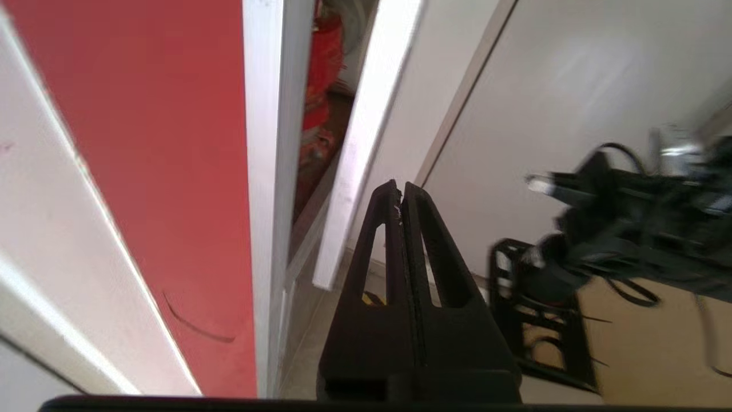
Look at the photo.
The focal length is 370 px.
The point at <624, 113> is at a depth of eight hundred seventy millimetres.
Relative to the camera, the point at <28, 250> sits at a depth of three hundred sixteen millimetres.
The distance from the camera to the point at <254, 353> is five hundred fourteen millimetres.
The depth at the point at <622, 51> is seven hundred eighty-four millimetres.
From the lens, the point at <74, 208> is about three hundred thirty-nine millimetres away.
Of the point at <57, 338> and the point at <95, 131>, the camera is farther from the point at <57, 338>.
Measured point to point, the point at <57, 338> and the point at <95, 131> are two hundred fifty millimetres apart.
